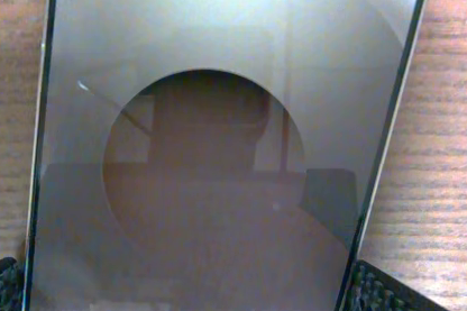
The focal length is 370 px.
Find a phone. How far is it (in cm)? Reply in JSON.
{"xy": [226, 53], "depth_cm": 8.2}
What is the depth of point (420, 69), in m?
0.09
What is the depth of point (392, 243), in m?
0.10
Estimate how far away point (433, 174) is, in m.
0.09
